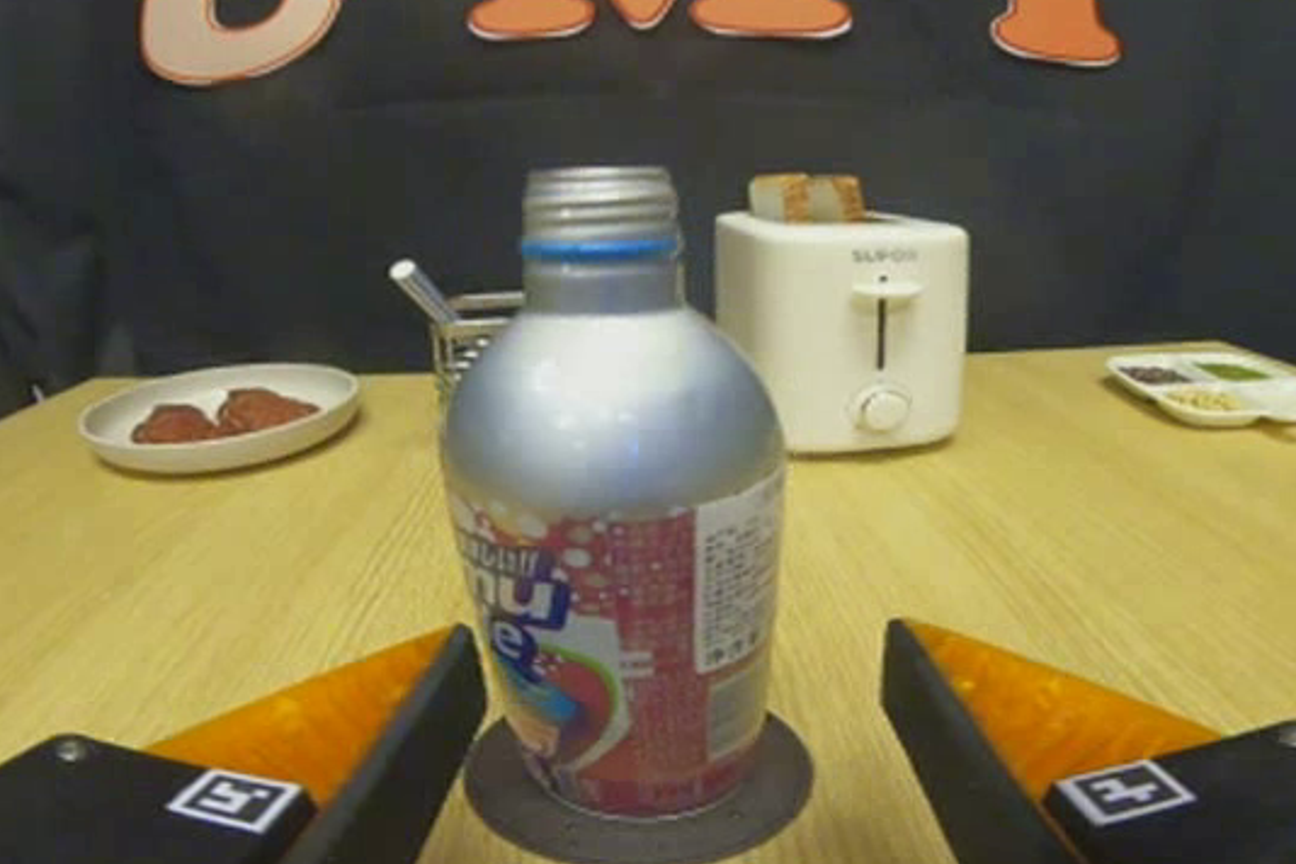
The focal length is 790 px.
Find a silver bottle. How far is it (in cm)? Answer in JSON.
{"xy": [612, 503], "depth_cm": 14.0}
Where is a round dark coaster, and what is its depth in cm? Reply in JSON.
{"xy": [646, 845], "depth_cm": 18.0}
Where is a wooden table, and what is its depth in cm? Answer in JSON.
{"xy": [1149, 554], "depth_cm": 31.9}
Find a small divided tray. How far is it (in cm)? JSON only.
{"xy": [1221, 387], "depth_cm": 49.8}
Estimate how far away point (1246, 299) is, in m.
0.746
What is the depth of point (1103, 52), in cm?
69.6
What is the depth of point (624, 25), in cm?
71.6
